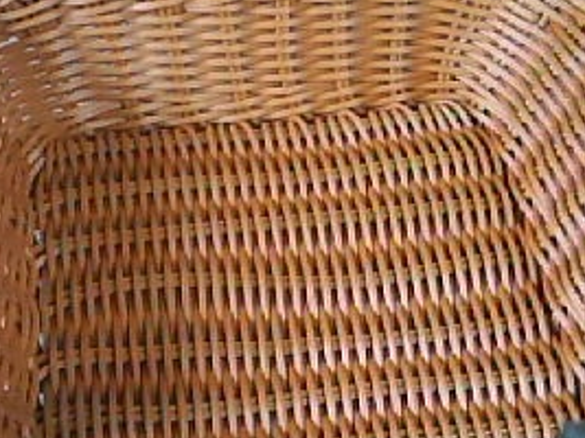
- Please report the distance between the lens and point (307, 434).
- about 334 mm
- Please report the distance between the lens and point (459, 342).
- about 355 mm
- Please report the distance between the lens and point (487, 22).
- about 401 mm
- Please report the distance between the lens and point (323, 340).
- about 353 mm
- Please report the distance between the lens and point (450, 323).
- about 358 mm
